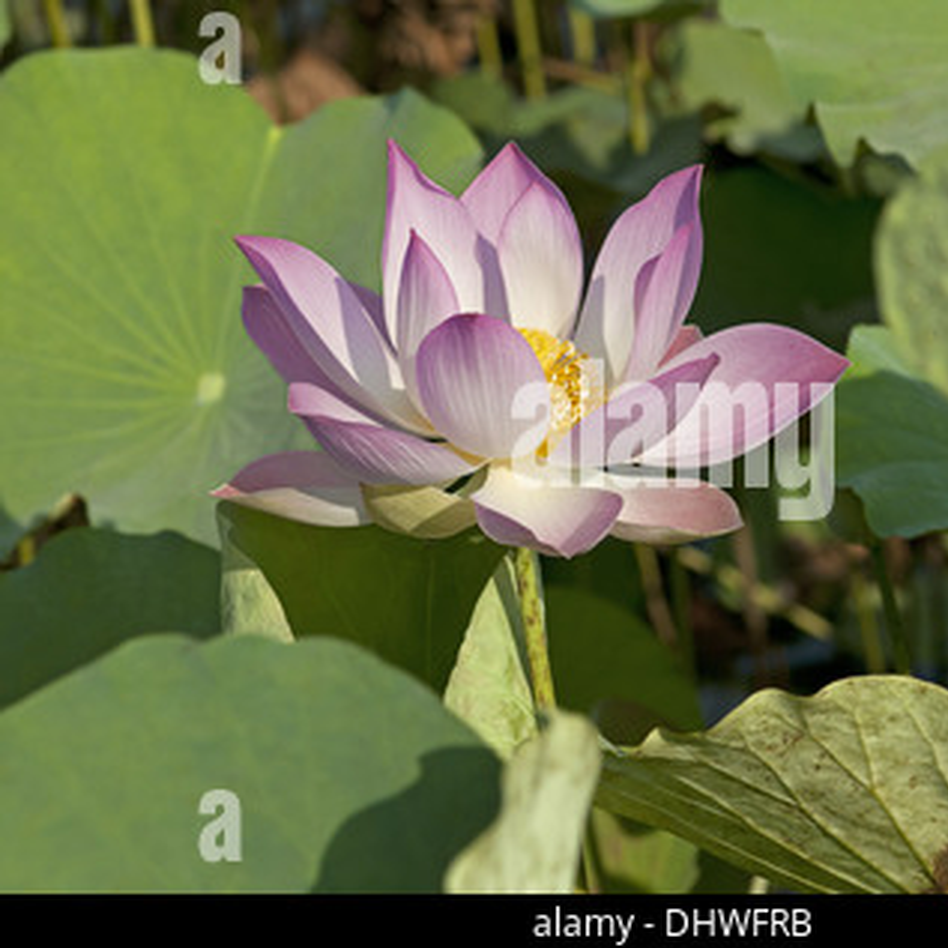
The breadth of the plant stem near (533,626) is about 0.3 inches.
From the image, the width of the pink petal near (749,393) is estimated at 1.7 inches.
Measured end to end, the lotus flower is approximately 8.0 inches.
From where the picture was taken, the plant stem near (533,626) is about 38.6 inches away.
